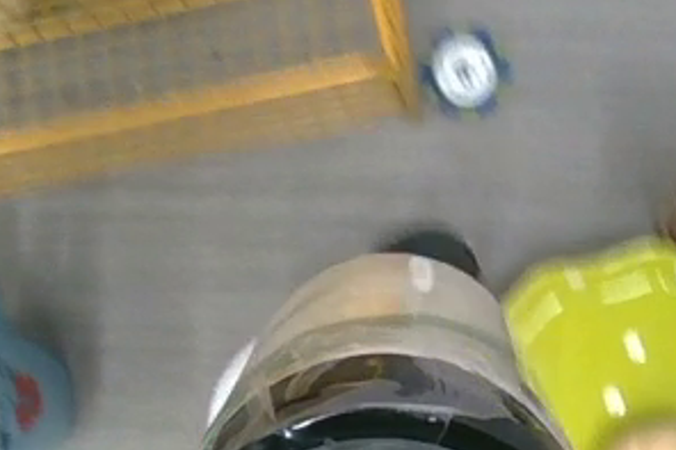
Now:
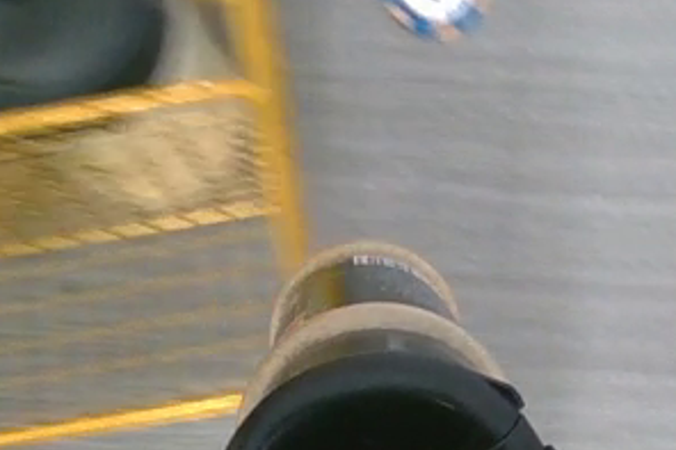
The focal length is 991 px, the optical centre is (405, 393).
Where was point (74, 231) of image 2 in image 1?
[214, 4]
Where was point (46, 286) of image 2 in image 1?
[194, 53]
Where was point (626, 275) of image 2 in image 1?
out of view
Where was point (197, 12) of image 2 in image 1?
out of view
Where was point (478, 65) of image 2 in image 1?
out of view
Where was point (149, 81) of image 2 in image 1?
out of view
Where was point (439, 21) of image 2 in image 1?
out of view
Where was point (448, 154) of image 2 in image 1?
out of view
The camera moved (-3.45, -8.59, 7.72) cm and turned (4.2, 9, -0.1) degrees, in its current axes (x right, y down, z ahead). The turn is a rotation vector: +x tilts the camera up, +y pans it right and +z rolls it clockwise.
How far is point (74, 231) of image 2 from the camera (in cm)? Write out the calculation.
Same point in image 1: (214, 4)
Lens distortion: small
With the camera's turn undone = (214, 4) rotated by (-4.2, -9, 0.1) degrees = (54, 70)
Disparity in y = 70 - 231 = -161 px
Pixels from centre = 70 - 393 = -323 px
Depth = (focal length * move down - pixels from centre * move ahead) / disparity = (991 * (-8.59) - (-323) * 7.72) / (-161) = (-8512.69 - (-2493.56)) / (-161) = -6019.13 / (-161) = 37.4 cm
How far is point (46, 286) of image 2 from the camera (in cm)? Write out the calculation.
Same point in image 1: (194, 53)
Lens distortion: small
With the camera's turn undone = (194, 53) rotated by (-4.2, -9, 0.1) degrees = (32, 118)
Disparity in y = 118 - 286 = -168 px
Pixels from centre = 118 - 393 = -275 px
Depth = (focal length * move down - pixels from centre * move ahead) / disparity = (991 * (-8.59) - (-275) * 7.72) / (-168) = (-8512.69 - (-2123)) / (-168) = -6389.69 / (-168) = 38.0 cm
